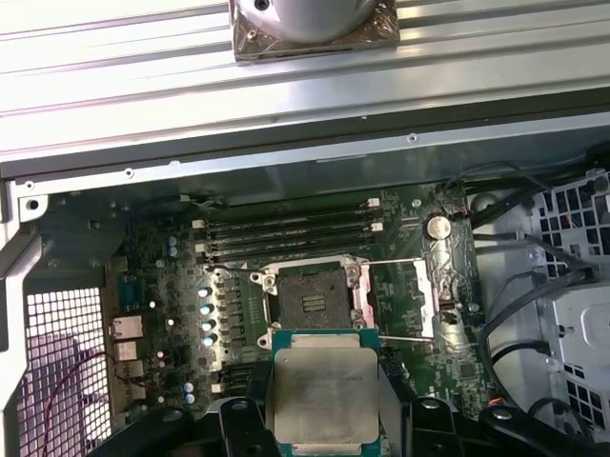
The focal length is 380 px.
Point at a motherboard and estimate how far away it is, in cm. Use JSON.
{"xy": [213, 276], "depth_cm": 32.6}
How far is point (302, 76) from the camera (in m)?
0.364
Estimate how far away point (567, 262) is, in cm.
29.0
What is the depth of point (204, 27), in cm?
37.1
